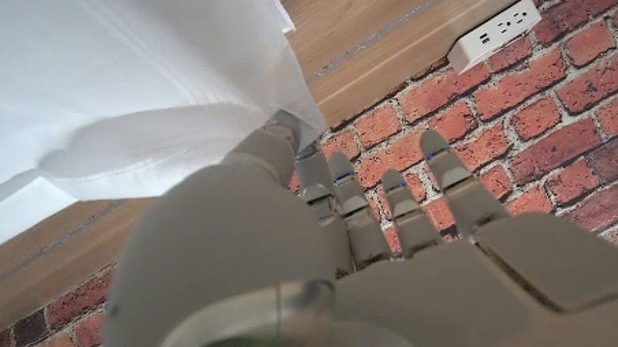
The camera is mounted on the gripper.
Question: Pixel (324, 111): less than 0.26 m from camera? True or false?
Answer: False

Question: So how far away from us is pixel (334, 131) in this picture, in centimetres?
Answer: 63.5 cm

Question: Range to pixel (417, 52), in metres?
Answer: 0.490 m

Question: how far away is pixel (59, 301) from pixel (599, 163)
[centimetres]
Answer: 116.4 cm

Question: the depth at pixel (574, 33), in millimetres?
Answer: 573 mm

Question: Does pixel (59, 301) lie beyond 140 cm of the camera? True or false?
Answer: False

